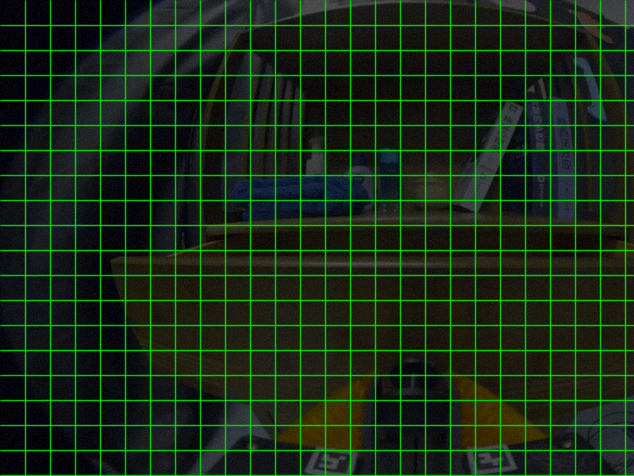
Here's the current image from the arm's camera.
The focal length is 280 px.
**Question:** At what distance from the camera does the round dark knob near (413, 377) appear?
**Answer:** ~12.0 centimetres

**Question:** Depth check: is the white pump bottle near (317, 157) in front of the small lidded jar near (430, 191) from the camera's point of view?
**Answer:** Nope

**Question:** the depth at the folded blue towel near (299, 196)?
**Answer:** ~35.8 centimetres

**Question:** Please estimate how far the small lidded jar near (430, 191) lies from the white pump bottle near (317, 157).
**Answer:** ~25.2 centimetres

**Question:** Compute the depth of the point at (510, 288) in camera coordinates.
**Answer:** ~11.3 centimetres

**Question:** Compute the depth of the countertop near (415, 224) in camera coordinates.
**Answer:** ~26.8 centimetres

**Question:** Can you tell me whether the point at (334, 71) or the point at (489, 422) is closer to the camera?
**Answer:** The point at (489, 422)

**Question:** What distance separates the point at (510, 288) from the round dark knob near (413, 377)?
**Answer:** ~7.4 centimetres

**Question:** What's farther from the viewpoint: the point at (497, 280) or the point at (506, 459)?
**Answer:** The point at (497, 280)

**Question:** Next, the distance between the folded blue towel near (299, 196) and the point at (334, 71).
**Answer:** ~40.4 centimetres

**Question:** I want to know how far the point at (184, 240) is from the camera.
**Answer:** ~80.3 centimetres

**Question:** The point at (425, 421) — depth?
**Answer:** ~9.6 centimetres

